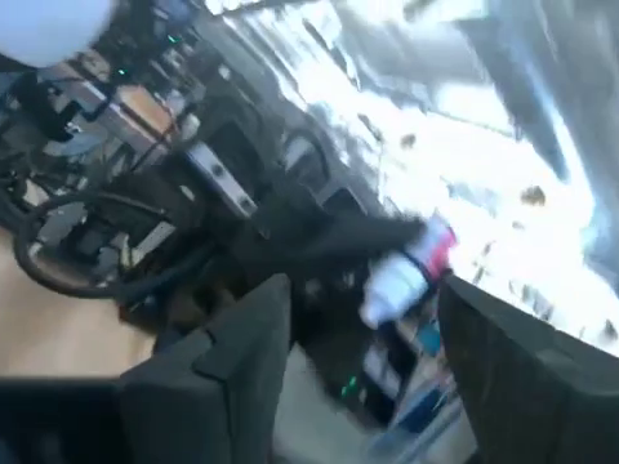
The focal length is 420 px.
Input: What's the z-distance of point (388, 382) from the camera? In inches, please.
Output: 9.2 in
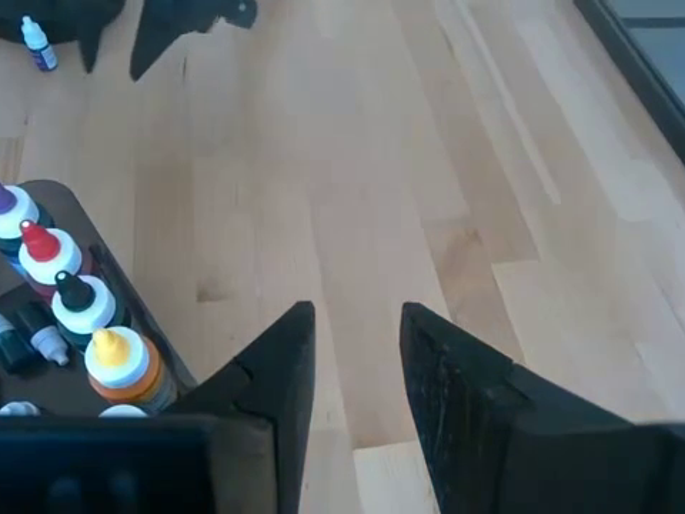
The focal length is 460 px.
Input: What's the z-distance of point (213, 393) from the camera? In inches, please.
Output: 2.6 in
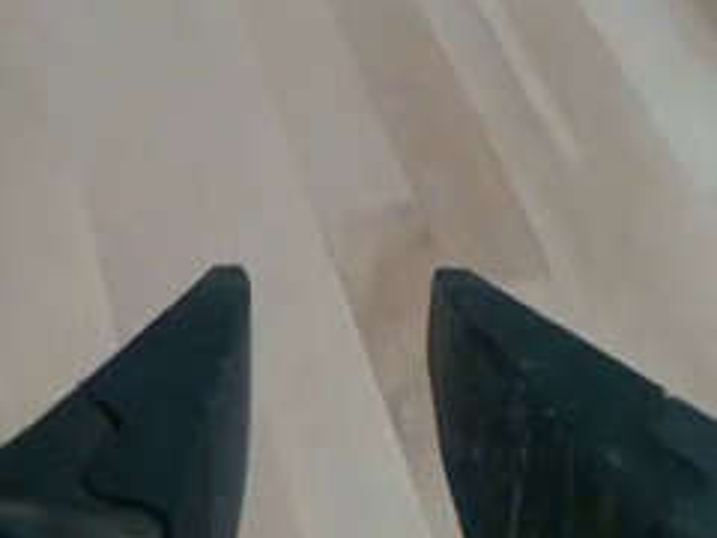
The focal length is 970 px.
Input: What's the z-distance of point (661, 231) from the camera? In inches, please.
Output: 18.2 in
